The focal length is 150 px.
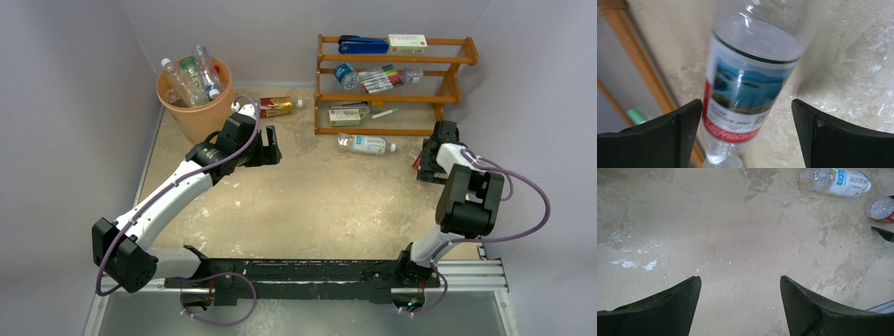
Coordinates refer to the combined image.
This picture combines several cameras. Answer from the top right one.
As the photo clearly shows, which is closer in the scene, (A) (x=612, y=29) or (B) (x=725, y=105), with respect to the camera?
(B) (x=725, y=105)

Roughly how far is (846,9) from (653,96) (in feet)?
0.960

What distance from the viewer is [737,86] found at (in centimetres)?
11.0

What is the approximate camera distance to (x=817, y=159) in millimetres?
97

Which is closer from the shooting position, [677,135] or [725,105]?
[677,135]

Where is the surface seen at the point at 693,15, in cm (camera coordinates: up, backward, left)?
(7.2, -15.3, 5.5)

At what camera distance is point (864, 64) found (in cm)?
11.8

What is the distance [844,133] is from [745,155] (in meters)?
0.214

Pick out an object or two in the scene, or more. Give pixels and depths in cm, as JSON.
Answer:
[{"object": "blue-and-red label", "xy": [747, 84], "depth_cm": 10.9}]

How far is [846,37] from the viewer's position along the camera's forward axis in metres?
0.113

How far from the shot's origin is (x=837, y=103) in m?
0.143

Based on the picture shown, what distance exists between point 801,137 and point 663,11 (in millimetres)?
189

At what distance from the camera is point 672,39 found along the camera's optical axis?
180 millimetres

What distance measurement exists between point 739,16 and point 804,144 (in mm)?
121

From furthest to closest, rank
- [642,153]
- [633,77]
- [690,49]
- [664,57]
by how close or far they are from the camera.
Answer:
[633,77]
[664,57]
[690,49]
[642,153]

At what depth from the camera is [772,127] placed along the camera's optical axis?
7.66 inches

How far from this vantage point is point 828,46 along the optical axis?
0.397 feet

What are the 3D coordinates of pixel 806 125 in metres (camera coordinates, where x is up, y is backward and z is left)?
(-0.030, -0.114, -0.044)
